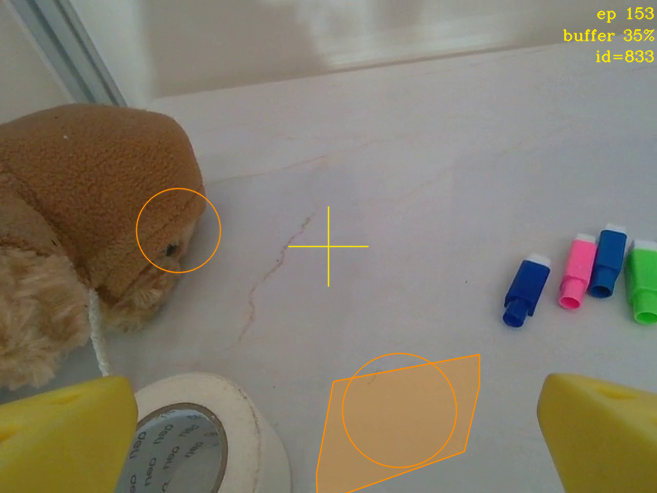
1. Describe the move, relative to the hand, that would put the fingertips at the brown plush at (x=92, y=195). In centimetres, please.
left by 11.1, up by 1.3, forward by 10.6
